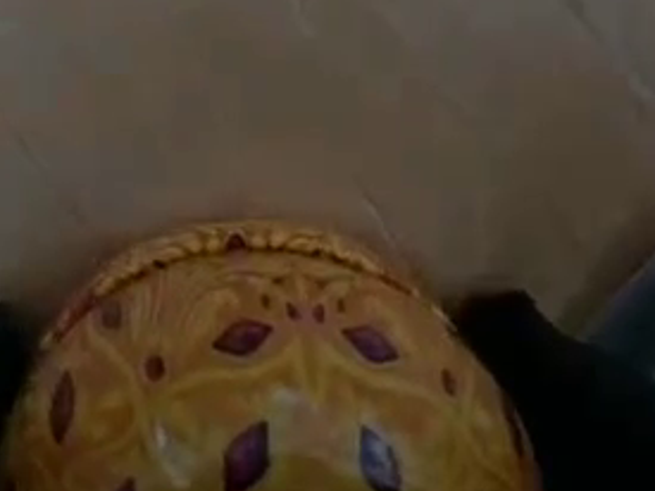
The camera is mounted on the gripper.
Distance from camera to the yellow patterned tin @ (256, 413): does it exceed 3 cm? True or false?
True
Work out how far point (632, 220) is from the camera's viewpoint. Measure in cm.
About 10.3 cm
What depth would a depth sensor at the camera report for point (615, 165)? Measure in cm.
About 10.0 cm
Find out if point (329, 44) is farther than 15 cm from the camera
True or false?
False
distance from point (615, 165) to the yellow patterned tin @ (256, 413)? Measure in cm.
About 5.7 cm
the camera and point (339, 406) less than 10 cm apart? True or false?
True
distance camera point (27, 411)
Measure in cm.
About 7.5 cm
